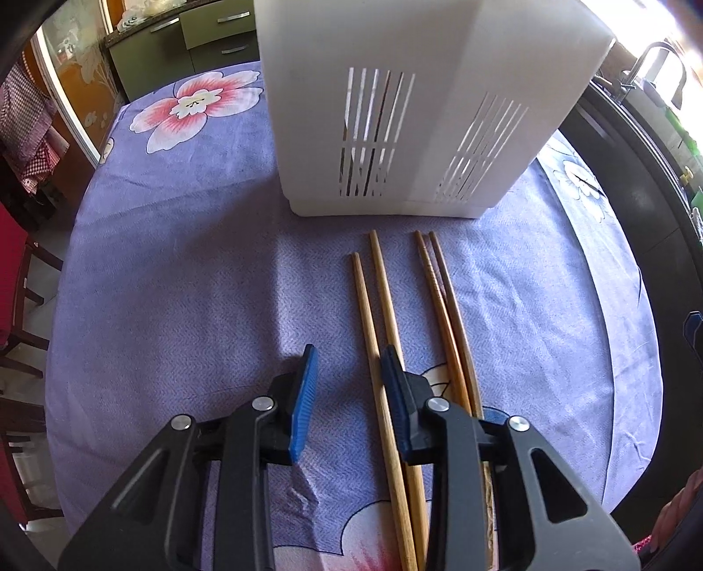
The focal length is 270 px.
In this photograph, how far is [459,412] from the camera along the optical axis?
0.072 metres

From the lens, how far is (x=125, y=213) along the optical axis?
0.496ft

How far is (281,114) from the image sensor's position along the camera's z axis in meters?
0.087

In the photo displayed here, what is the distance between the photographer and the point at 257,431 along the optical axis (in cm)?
6.6

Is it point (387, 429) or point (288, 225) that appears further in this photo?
point (288, 225)

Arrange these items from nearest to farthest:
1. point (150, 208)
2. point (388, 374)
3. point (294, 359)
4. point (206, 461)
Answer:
point (206, 461), point (388, 374), point (294, 359), point (150, 208)

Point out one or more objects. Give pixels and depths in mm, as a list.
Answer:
- purple flowered tablecloth (176, 264): 140 mm
- white slotted utensil holder (396, 110): 87 mm

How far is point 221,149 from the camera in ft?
0.581

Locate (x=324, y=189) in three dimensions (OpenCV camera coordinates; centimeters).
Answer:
(-1.3, -5.1, 13.3)

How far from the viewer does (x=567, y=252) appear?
0.562 ft

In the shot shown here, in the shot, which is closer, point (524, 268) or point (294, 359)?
point (294, 359)

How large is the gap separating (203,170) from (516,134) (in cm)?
20.3

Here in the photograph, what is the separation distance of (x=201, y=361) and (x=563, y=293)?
0.242 metres

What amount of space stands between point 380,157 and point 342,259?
2.33 inches

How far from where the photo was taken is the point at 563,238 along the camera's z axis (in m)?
0.176

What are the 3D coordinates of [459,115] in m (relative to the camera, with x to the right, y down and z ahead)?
(0.045, -0.071, 0.087)

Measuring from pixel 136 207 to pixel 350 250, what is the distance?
0.556 ft

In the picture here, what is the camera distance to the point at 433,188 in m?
0.135
